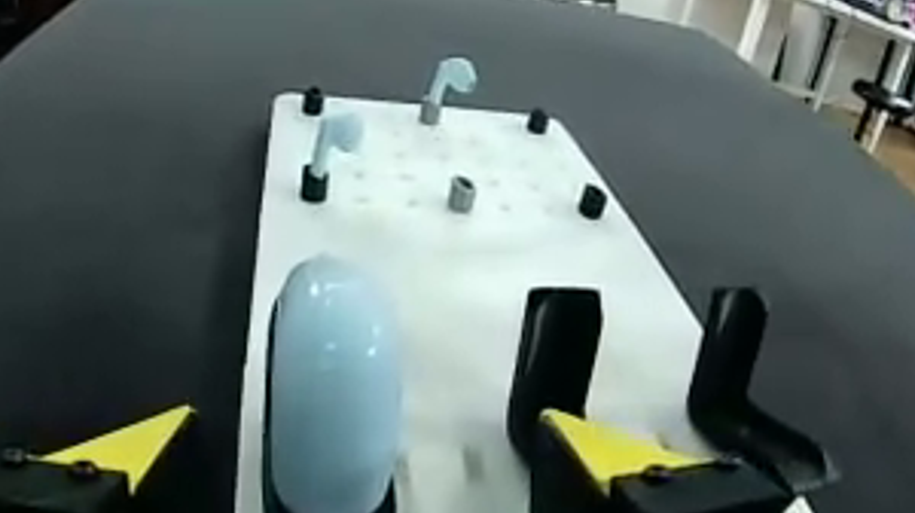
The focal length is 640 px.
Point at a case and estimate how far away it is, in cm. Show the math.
Pixel: (330, 389)
Endpoints: (263, 430), (401, 430)
Size in the image = 401 - 263 = 138 px
Actual size ≈ 2.5 cm
Depth = focal length · actual size / size in the image = 640 · 2.5 / 138 = 11.6 cm
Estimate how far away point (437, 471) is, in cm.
15.0
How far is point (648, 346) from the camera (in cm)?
19.8
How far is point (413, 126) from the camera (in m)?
0.327
